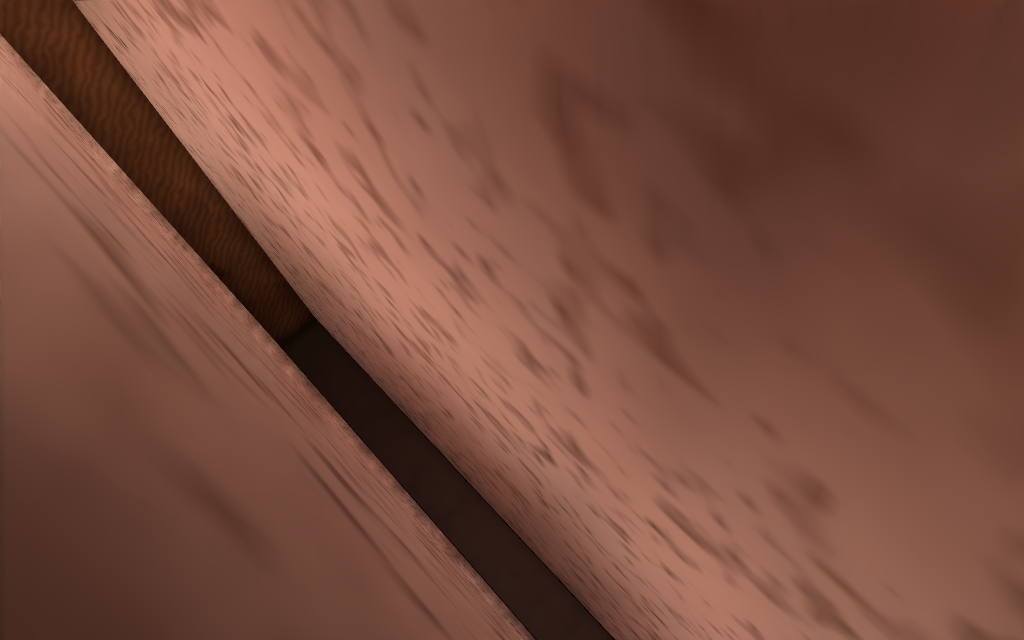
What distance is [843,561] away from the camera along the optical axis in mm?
266

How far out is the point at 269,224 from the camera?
108.9cm

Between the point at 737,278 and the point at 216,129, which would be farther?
the point at 216,129

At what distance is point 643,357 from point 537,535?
92.4 centimetres

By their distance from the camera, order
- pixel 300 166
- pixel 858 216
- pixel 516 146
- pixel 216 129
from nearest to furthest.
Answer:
pixel 858 216
pixel 516 146
pixel 300 166
pixel 216 129

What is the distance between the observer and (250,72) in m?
0.48

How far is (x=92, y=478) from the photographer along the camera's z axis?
0.04 m

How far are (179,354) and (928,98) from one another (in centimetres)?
10.8

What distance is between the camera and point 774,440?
24.2 centimetres

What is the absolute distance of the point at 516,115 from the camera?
226 millimetres

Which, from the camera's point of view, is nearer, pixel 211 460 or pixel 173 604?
pixel 173 604

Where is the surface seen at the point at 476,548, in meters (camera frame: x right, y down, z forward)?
(-0.065, 0.418, 1.505)

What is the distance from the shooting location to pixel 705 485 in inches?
13.00

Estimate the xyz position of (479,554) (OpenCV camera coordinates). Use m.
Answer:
(-0.059, 0.427, 1.499)

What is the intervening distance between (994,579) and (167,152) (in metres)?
1.35

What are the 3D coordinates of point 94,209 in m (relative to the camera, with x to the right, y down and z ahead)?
(-0.090, -0.024, 0.176)

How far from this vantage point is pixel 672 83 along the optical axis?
0.16 m

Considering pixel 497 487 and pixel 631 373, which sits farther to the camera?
pixel 497 487

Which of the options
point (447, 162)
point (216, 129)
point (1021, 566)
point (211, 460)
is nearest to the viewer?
point (211, 460)

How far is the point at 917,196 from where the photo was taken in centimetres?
12.8

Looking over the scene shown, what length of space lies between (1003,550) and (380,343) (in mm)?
878

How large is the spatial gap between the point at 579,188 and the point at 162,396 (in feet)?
0.54

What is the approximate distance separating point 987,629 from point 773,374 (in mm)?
89
